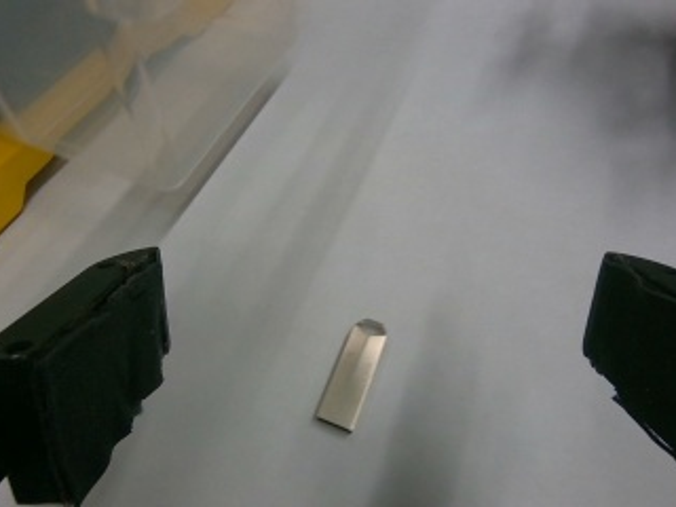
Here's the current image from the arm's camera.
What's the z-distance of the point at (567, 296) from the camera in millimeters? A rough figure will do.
173 millimetres
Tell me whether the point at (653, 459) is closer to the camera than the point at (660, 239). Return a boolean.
true
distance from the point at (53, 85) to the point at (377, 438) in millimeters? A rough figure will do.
151 millimetres
